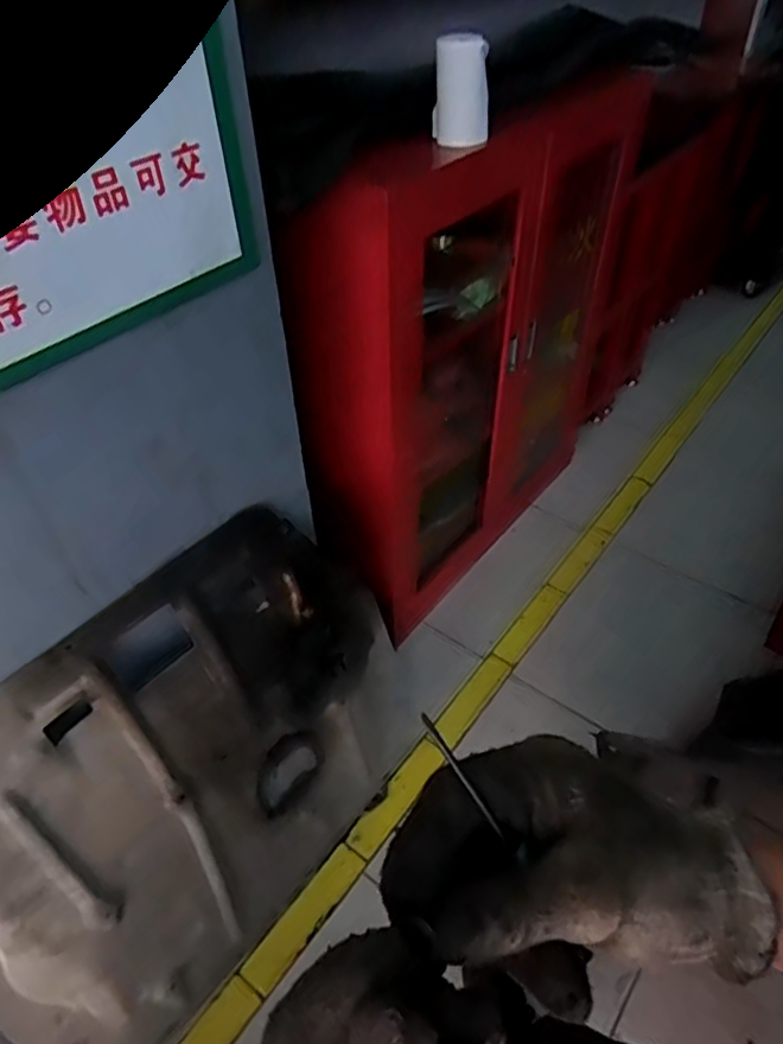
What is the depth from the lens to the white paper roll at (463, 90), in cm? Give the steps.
Opposite edges: (460, 33), (460, 149)
True size across the line of sight ≈ 18.4 cm
Apparent size = 149 - 33 = 116 px
Focal length ≈ 670 px
Distance = focal length * true size / apparent size = 670 * 18.4 / 116 = 106.3 cm
